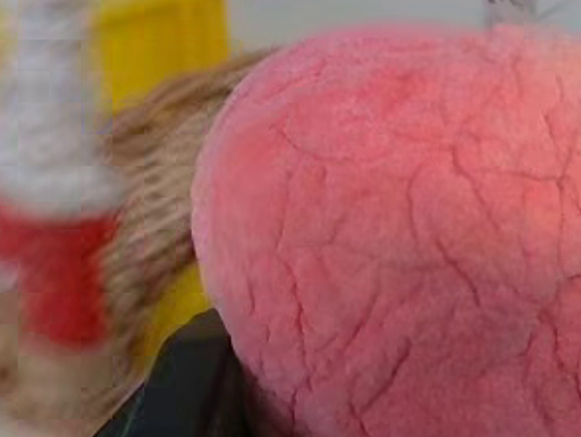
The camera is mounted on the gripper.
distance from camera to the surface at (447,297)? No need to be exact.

I'd say 7 centimeters.

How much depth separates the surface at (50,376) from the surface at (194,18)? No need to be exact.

That's about 26 centimeters.

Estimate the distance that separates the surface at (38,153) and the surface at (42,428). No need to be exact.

7 centimeters or so.

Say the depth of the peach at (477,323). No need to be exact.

The peach at (477,323) sits about 7 centimeters away.

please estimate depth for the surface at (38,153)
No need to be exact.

The camera is 13 centimeters from the surface at (38,153).

